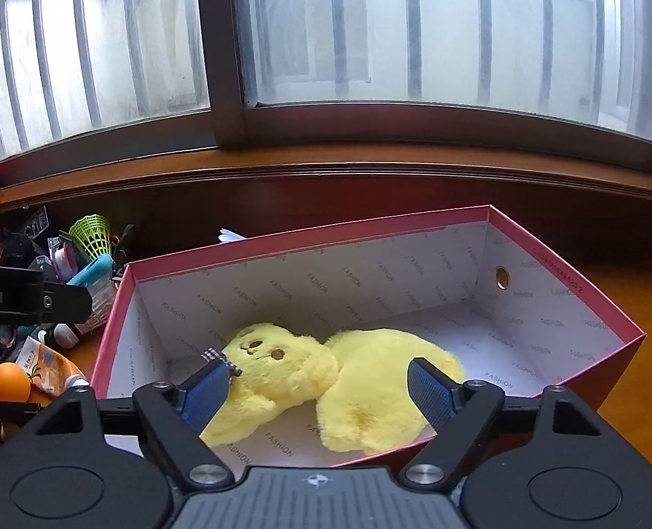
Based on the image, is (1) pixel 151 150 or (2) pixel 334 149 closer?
(2) pixel 334 149

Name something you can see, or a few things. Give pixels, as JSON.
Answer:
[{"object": "pink box", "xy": [557, 285]}, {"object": "yellow plush toy", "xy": [345, 375]}]

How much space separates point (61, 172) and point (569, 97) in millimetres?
873

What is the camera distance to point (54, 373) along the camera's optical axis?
0.240m

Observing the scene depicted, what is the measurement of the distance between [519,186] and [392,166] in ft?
0.454

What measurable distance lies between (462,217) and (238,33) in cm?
34.6

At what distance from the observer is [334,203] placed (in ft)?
1.242

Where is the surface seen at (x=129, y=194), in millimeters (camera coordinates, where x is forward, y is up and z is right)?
(387, 85, -230)

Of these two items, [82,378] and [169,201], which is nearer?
[82,378]

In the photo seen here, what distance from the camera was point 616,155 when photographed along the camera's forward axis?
399 mm

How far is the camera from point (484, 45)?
1.570ft

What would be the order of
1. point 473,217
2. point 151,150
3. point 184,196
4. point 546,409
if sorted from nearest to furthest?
1. point 546,409
2. point 473,217
3. point 184,196
4. point 151,150

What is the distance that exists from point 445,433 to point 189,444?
0.174ft

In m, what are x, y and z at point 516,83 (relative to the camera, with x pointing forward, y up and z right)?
(0.503, 0.305, 0.318)

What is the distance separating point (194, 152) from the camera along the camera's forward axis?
1.477 feet

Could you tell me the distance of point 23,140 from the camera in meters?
0.600

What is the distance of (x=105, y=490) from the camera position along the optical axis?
44 millimetres

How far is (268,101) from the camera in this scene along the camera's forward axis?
0.444 m
